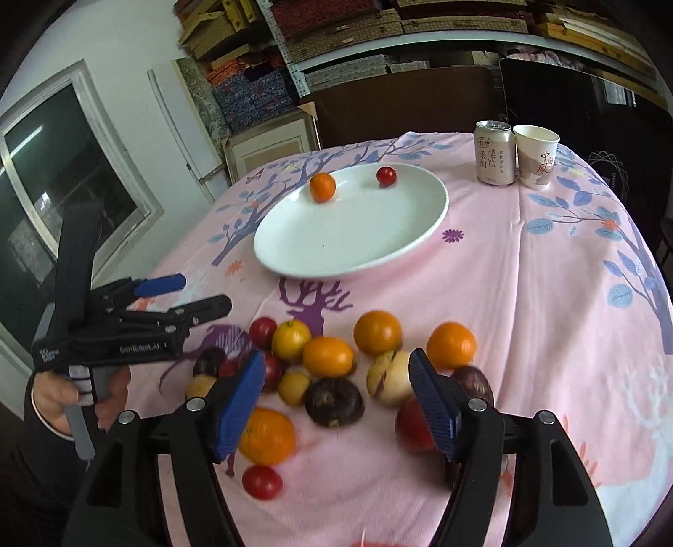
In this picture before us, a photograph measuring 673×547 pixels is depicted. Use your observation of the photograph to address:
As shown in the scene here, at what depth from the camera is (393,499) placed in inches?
4.95

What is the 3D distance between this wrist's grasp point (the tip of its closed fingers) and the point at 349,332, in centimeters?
10.2

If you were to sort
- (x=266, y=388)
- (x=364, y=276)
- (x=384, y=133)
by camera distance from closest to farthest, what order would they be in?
(x=266, y=388)
(x=364, y=276)
(x=384, y=133)

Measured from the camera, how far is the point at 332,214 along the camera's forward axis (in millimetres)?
368

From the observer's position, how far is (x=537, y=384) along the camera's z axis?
0.453 feet

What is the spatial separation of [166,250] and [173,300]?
1.08 meters

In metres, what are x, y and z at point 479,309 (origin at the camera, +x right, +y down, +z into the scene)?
(0.123, 0.020, 0.202)

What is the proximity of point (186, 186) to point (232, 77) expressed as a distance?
28.19 inches

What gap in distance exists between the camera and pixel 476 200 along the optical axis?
0.984ft

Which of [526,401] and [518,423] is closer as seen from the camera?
[518,423]

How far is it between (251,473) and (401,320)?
177mm

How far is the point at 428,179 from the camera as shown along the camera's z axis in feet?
1.02

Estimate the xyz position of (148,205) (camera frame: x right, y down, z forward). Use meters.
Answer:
(-1.052, -0.453, 1.099)

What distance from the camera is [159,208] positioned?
1.13m

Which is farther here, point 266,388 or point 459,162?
point 459,162

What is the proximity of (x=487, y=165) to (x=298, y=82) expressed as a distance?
1136 millimetres

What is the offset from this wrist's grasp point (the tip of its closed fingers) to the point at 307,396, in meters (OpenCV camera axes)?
(-0.025, 0.047, 0.055)

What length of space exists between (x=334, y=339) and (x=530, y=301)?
17.6 cm

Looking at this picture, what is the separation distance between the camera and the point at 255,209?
485mm

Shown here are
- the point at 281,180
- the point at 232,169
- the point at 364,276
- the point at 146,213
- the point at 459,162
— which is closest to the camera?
the point at 364,276

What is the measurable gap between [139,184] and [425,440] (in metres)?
1.57

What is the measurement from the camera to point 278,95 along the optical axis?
3.589ft

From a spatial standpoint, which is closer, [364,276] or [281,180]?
[364,276]

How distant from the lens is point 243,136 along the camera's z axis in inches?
48.09

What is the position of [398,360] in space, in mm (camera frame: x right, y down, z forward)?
(41, 50, 168)

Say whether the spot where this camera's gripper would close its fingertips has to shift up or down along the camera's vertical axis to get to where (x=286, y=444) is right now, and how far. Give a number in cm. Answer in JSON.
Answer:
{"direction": "down", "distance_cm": 7.5}

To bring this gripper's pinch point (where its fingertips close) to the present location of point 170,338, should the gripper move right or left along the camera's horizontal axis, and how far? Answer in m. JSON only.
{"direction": "left", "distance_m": 0.095}
